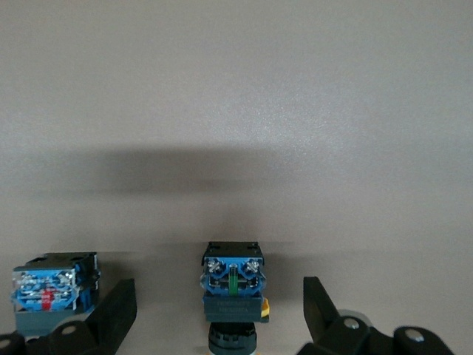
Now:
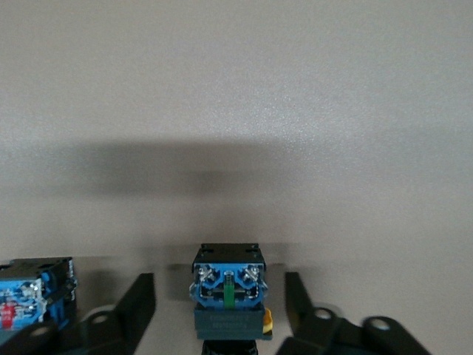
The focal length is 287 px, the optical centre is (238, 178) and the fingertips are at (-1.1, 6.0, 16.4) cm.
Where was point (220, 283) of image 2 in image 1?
[226, 274]
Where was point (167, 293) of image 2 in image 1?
[180, 282]
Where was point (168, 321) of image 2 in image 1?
[182, 305]
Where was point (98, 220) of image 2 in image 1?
[120, 219]
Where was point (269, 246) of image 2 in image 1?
[267, 244]
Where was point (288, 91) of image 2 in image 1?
[286, 101]
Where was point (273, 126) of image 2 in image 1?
[271, 135]
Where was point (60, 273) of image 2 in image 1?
[88, 265]
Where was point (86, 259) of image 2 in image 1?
[108, 254]
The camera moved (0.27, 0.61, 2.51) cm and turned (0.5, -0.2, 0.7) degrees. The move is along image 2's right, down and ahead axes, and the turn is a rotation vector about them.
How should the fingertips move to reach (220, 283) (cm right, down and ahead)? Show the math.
Same point in image 1: (226, 274)
Lens distortion: small
With the camera's turn undone = (226, 274) rotated by (-0.5, 0.2, -0.7) degrees = (228, 277)
Disparity in x = 228 − 220 = 8 px, too small to triangulate
Depth ≈ 13.2 cm
Right of the camera = (x − centre x) × depth / focal length = (220 − 238) × 13.2 / 287 = -0.8 cm
Down from the camera = (y − centre y) × depth / focal length = (283 − 178) × 13.2 / 287 = 4.8 cm
Offset = (right, down, depth) − fingertips = (-0.8, 4.8, 13.2) − (-1.1, 6.0, 16.4) = (0.3, -1.2, -3.2) cm
Between the fingers? maybe
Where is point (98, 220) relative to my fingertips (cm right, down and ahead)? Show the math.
Same point in image 1: (120, 219)
Lens distortion: small
With the camera's turn undone = (120, 219) rotated by (-0.5, 0.2, -0.7) degrees = (122, 223)
Disparity in x = 122 − 98 = 24 px
Pixels from centre = 122 − 238 = -116 px
Depth = (focal length × move right − pixels from centre × move ahead) / disparity = (287 × 0.27 − (-116) × 2.51) / 24 = (77.49 − (-291.16)) / 24 = 368.65 / 24 = 15.4 cm
Right of the camera = (x − centre x) × depth / focal length = (98 − 238) × 15.4 / 287 = -7.5 cm
Down from the camera = (y − centre y) × depth / focal length = (220 − 178) × 15.4 / 287 = 2.3 cm
Offset = (right, down, depth) − fingertips = (-7.5, 2.3, 15.4) − (-1.1, 6.0, 16.4) = (-6.4, -3.7, -1.0) cm
Between the fingers? no
